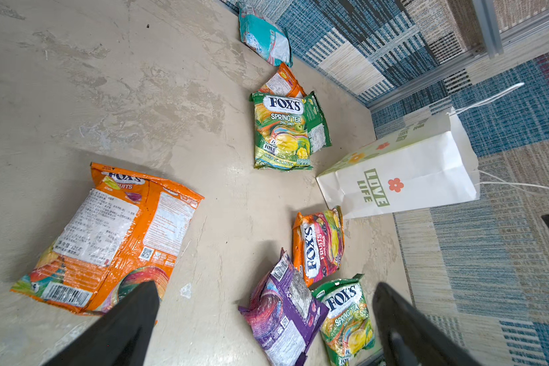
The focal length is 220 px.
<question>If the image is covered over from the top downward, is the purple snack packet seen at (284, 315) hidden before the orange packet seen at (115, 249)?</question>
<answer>no</answer>
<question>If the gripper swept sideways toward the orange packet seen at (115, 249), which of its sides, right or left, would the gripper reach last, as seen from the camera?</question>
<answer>left</answer>
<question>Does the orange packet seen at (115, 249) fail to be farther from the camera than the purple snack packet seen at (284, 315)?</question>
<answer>yes</answer>
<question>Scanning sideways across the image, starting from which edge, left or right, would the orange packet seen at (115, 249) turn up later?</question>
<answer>right</answer>
